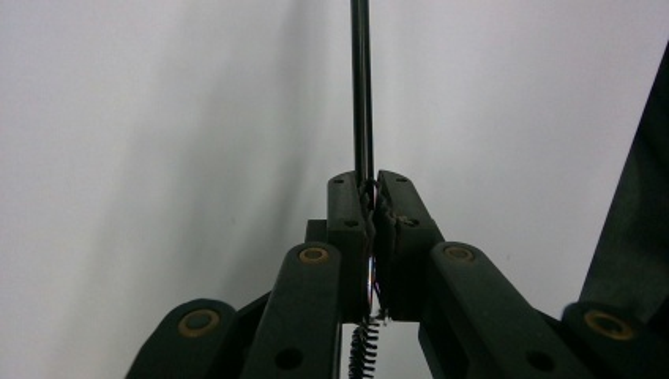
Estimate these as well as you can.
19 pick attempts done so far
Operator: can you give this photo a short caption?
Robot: gripper holding a thin black rod
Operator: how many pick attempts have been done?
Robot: 19 pick attempts have been done so far.
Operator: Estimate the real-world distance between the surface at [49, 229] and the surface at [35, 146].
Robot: About 4.3 cm
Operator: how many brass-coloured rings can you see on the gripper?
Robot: there are four brass-coloured rings.
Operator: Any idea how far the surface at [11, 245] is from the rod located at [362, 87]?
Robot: About 19.5 cm
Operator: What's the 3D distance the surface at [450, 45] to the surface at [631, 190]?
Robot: About 13.9 cm
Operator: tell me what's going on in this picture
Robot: a dark gripper has its two jaws closed around a thin black rod that runs up to the top of the photo. something dark with a spiral or bristly look shows below the jaws. behind it is a plain pale surface, with a dark area along the right side.
